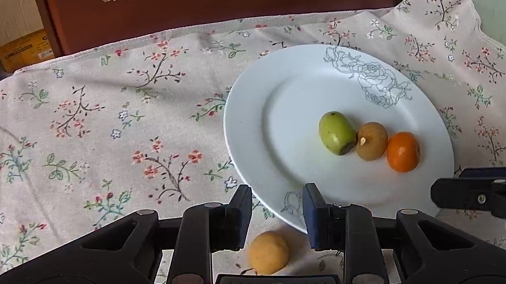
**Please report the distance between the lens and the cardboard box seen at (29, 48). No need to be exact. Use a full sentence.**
The distance from the camera to the cardboard box seen at (29, 48) is 0.33 meters.

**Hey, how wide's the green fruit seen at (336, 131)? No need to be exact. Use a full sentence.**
The green fruit seen at (336, 131) is approximately 0.03 meters in width.

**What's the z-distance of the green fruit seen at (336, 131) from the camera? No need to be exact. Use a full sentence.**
From the viewpoint of this photo, the green fruit seen at (336, 131) is 0.23 meters away.

